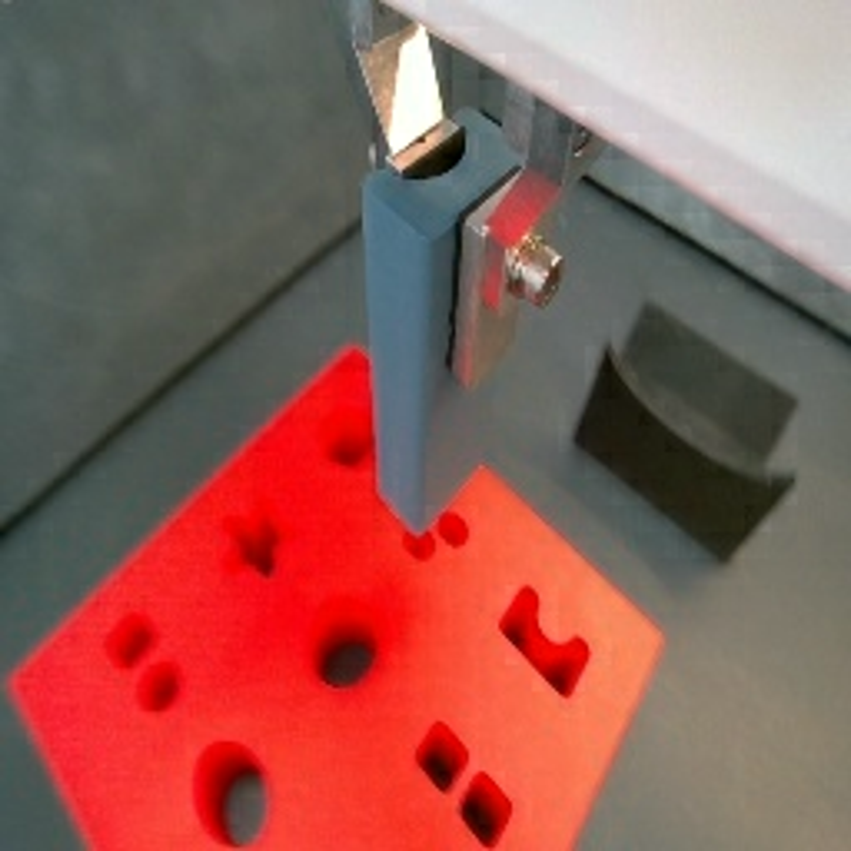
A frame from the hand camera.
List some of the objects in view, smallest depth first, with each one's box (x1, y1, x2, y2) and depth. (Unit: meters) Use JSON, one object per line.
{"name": "red board with holes", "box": [13, 352, 662, 851], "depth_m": 0.252}
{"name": "black curved block", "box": [575, 306, 794, 558], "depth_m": 0.391}

